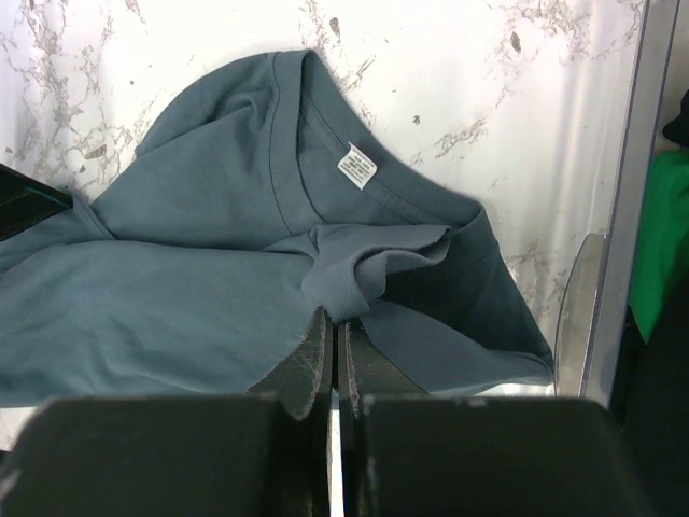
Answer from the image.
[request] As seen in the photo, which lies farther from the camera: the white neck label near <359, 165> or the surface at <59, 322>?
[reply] The surface at <59, 322>.
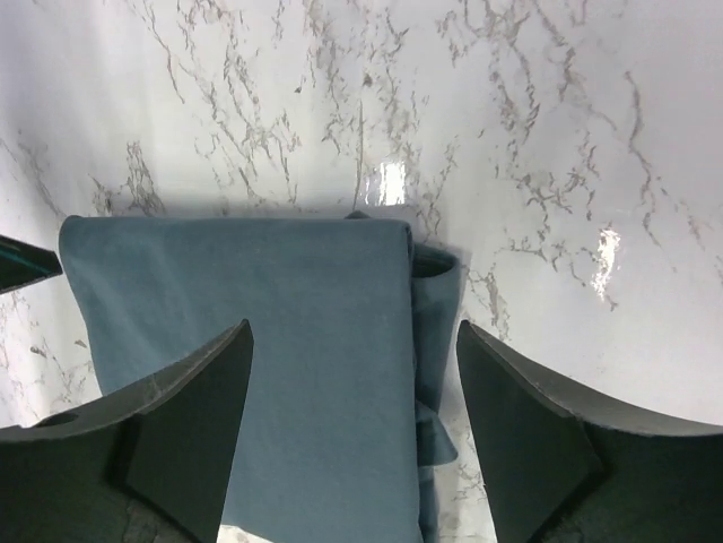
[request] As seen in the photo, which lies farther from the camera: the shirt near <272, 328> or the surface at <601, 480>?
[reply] The shirt near <272, 328>.
